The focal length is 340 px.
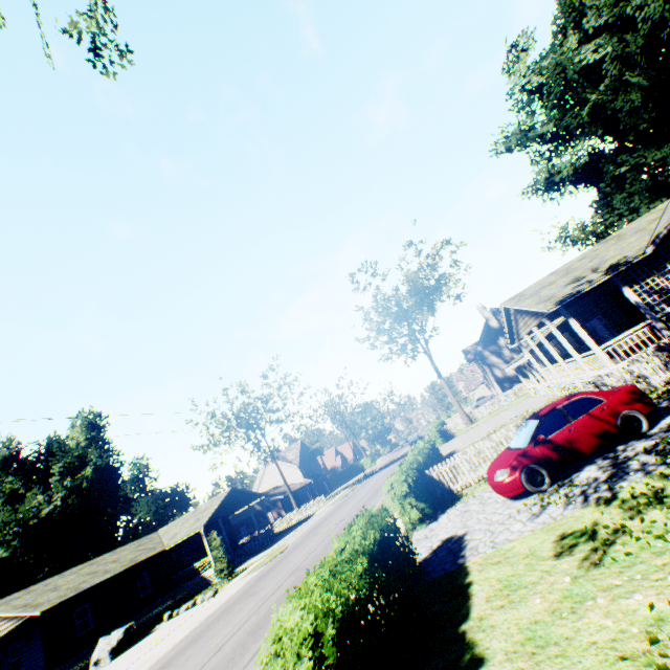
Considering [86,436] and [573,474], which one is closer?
[573,474]

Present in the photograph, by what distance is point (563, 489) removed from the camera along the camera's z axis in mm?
8430

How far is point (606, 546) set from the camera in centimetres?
547

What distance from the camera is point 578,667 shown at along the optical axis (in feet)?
12.4

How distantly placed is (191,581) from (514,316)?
34.1 meters

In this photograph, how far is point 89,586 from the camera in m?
23.8

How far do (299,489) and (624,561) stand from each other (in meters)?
58.5

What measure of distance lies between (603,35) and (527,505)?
49.5m

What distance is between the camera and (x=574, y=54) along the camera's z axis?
3669 centimetres

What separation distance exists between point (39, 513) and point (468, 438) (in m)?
51.2

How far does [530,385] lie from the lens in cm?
3269

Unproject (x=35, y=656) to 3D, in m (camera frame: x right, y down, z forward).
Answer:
(-18.91, 20.30, 21.12)

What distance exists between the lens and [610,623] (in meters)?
4.01

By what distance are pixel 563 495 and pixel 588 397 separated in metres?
3.11

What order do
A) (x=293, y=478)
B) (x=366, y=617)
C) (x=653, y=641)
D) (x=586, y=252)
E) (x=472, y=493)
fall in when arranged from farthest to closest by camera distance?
(x=293, y=478)
(x=586, y=252)
(x=472, y=493)
(x=366, y=617)
(x=653, y=641)

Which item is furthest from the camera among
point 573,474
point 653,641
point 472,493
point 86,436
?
point 86,436

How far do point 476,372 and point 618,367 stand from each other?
156 feet

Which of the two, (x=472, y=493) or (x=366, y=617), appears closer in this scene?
(x=366, y=617)

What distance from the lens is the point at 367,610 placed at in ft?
16.4

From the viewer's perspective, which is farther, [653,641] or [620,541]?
[620,541]

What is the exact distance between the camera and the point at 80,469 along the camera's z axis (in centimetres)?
4488

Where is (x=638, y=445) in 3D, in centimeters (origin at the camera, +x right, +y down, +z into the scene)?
(770, 280, 851)

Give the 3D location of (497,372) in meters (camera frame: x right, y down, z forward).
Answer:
(21.68, 4.95, 44.62)
